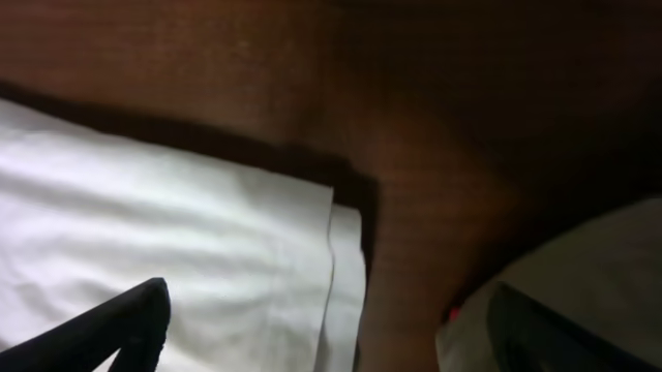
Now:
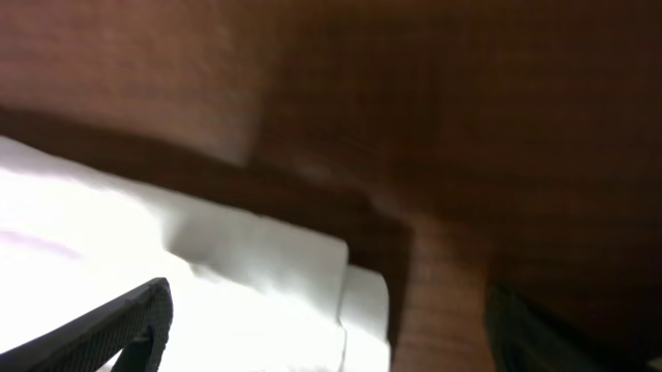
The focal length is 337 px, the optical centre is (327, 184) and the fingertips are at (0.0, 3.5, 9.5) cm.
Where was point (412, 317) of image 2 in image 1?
[381, 247]
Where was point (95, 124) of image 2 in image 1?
[144, 112]
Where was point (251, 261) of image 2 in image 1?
[266, 203]
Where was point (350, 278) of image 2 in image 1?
[336, 213]
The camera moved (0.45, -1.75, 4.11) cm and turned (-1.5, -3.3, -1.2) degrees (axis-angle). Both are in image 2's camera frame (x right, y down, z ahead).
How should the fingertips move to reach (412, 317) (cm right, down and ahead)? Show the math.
Same point in image 1: (381, 247)
Lens distortion: small
Without the rotation = (381, 247) rotated by (1.5, 3.3, 1.2) degrees = (400, 240)
Parallax in y = 240 - 317 = -77 px
Pixels from centre = 240 - 184 = 56 px
Depth = (focal length · move down - pixels from centre · move ahead) / parallax = (337 · (-1.75) - 56 · 4.11) / (-77) = (-589.75 - 230.16) / (-77) = -819.91 / (-77) = 10.6 cm
Right of the camera = (x - centre x) · depth / focal length = (412 - 327) · 10.6 / 337 = 2.7 cm
Down from the camera = (y - centre y) · depth / focal length = (317 - 184) · 10.6 / 337 = 4.2 cm
From the fingertips = (right, down, depth) - fingertips = (2.7, 4.2, 10.6) - (0.0, 3.5, 9.5) = (2.7, 0.7, 1.1) cm
Between the fingers? maybe
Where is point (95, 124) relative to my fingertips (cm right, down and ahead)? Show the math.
Same point in image 1: (144, 112)
Lens distortion: small
Without the rotation = (144, 112) rotated by (1.5, 3.3, 1.2) degrees = (169, 101)
Parallax in x = 169 - 95 = 74 px
Pixels from centre = 169 - 327 = -158 px
Depth = (focal length · move right - pixels from centre · move ahead) / parallax = (337 · 0.45 - (-158) · 4.11) / 74 = (151.65 - (-649.38)) / 74 = 801.03 / 74 = 10.8 cm
Right of the camera = (x - centre x) · depth / focal length = (95 - 327) · 10.8 / 337 = -7.4 cm
Down from the camera = (y - centre y) · depth / focal length = (124 - 184) · 10.8 / 337 = -1.9 cm
From the fingertips = (right, down, depth) - fingertips = (-7.4, -1.9, 10.8) - (0.0, 3.5, 9.5) = (-7.4, -5.4, 1.3) cm
Between the fingers? no
